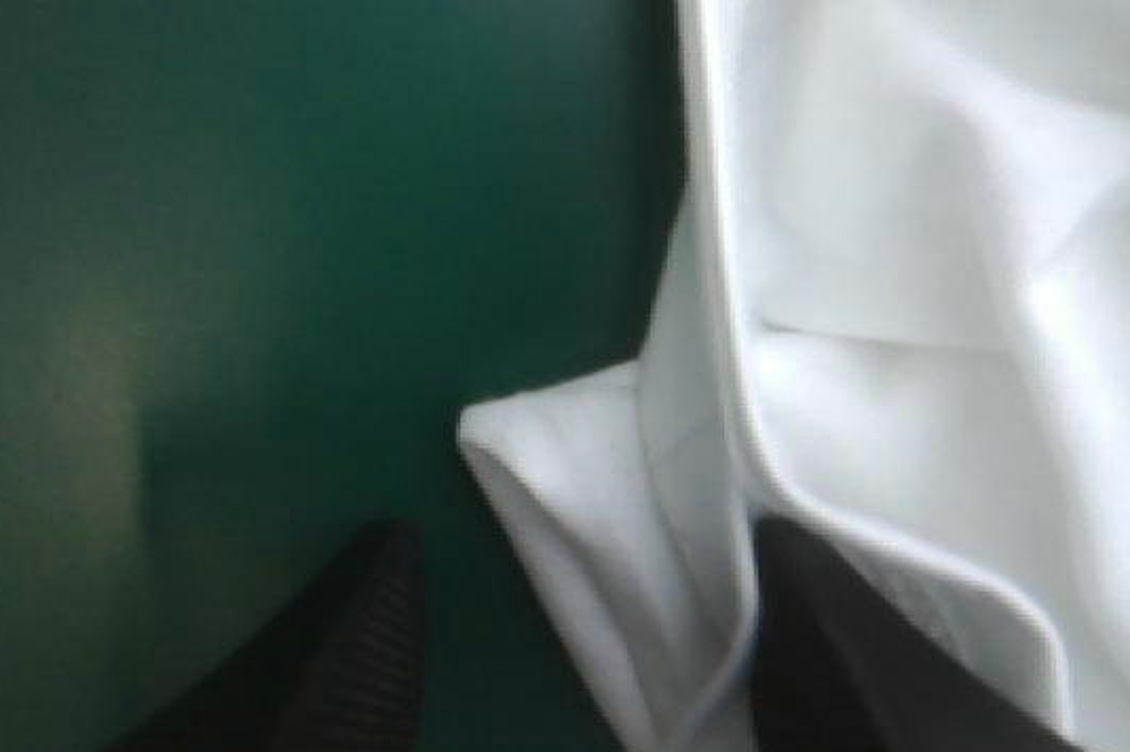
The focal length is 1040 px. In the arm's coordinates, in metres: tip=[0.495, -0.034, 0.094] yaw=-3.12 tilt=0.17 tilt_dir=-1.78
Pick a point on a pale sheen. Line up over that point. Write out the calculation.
Pale sheen: pixel (110, 372)
Where the gripper would land: (598, 594)
Gap right in the picture ~ -0.052 m
Gap up in the picture ~ 0.028 m
Picture right, in the arm's axes = (cos(yaw), sin(yaw)) = (cos(-3.12), sin(-3.12)) = (-1.000, -0.022)
Picture up, in the arm's axes = (-sin(yaw), cos(yaw)) = (0.022, -1.000)
Move = gap right * picture right + gap up * picture up = -0.052 * (-1.000, -0.022) + 0.028 * (0.022, -1.000) = (0.053, -0.027) m
Goal = tip + move = (0.495, -0.034) + (0.053, -0.027) = (0.548, -0.061) m
Length of the move = sqrt(0.053**2 + (-0.027)**2) = 0.059 m
Already lined up (within 0.02 m)? 0.059 >= 0.02, so no
